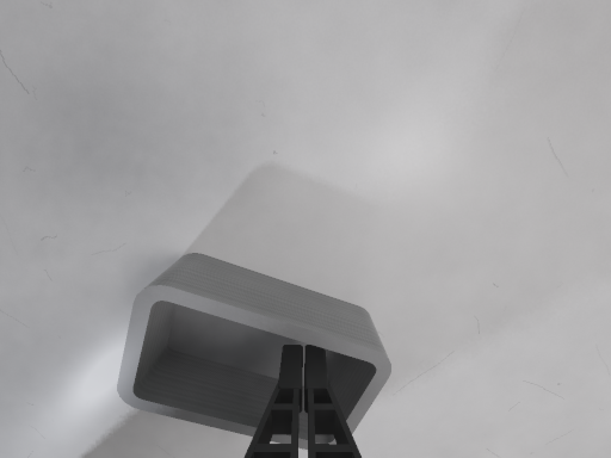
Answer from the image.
The tray seen at (236,357) sits 0.140 m from the camera.
The scene depth at the spot at pixel (178,109) is 0.102 m.
The spot at pixel (292,35) and the tray seen at (236,357) sit about 0.169 m from each other.
Measured in 3D, the distance from the spot at pixel (127,122) to the spot at pixel (178,109) is 0.024 m.
The distance from the camera to the spot at pixel (371,35) comes out to 0.095 m.
Between the spot at pixel (321,205) and the spot at pixel (104,162), the distance is 0.105 m.
The picture puts the spot at pixel (335,209) at a depth of 0.117 m.
